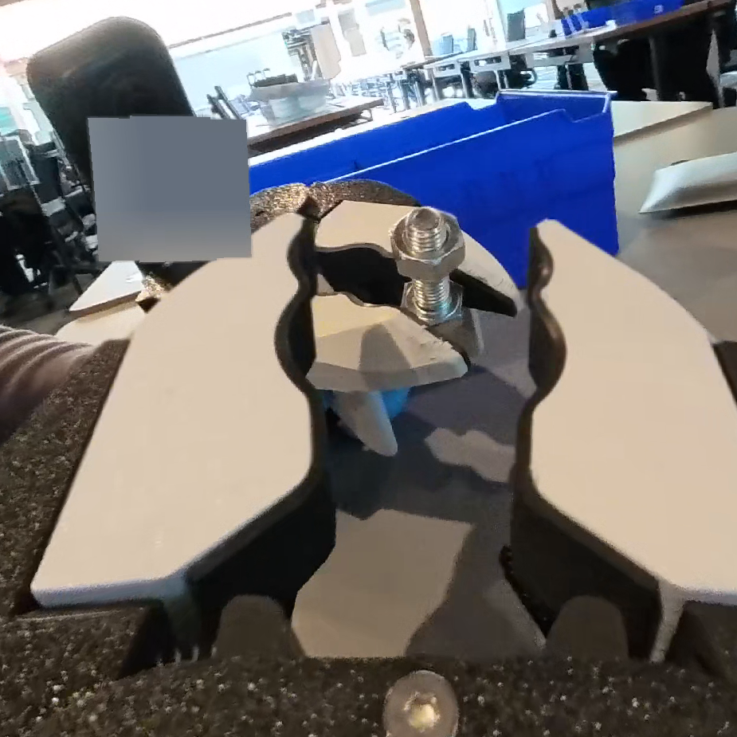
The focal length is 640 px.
I'm trying to tell which is farther from the camera, the spot at pixel (691, 215) or the spot at pixel (535, 651). the spot at pixel (691, 215)
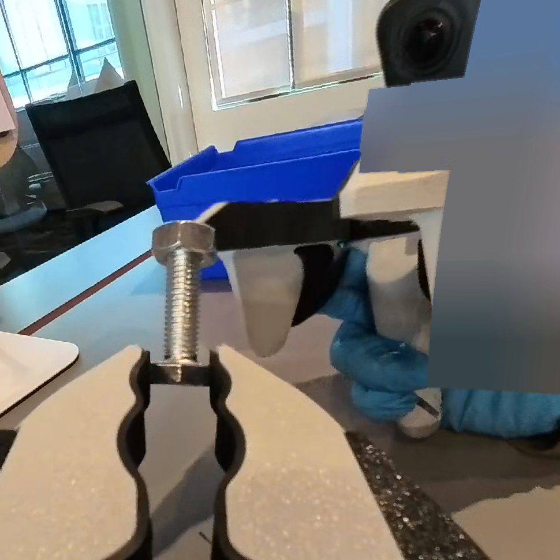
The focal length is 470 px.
I'm trying to tell which is farther from the camera, the spot at pixel (247, 72) or the spot at pixel (315, 515). the spot at pixel (247, 72)
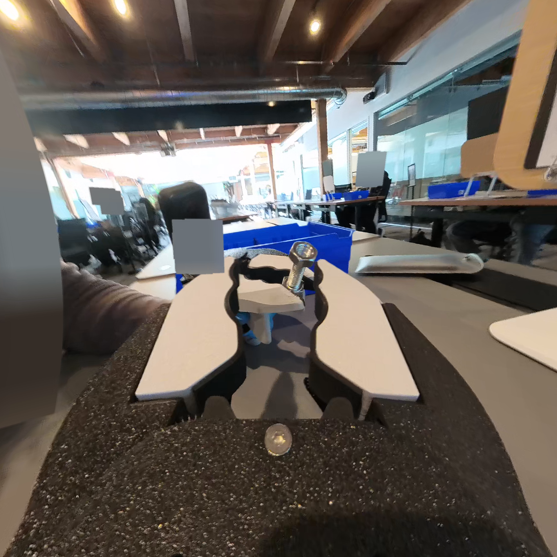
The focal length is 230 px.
I'm trying to tell which is farther from the camera, the spot at pixel (459, 19) or the spot at pixel (510, 272). the spot at pixel (459, 19)
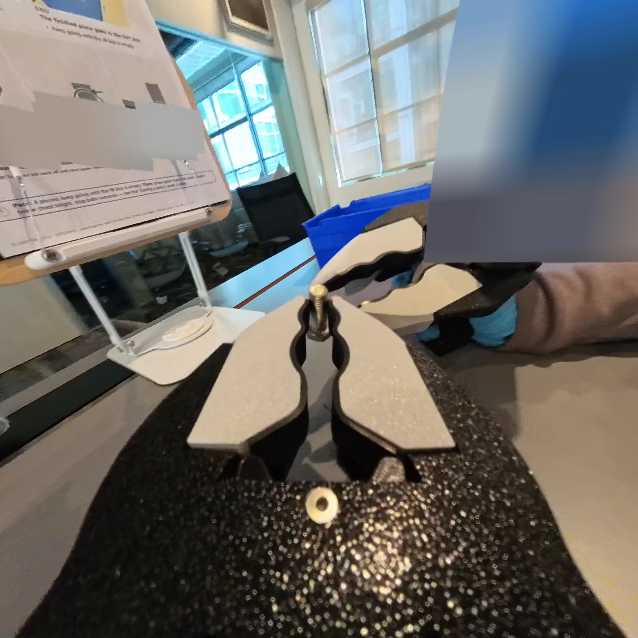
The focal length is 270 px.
I'm trying to tell which is farther from the camera, the spot at pixel (59, 484) or the spot at pixel (274, 1). the spot at pixel (274, 1)
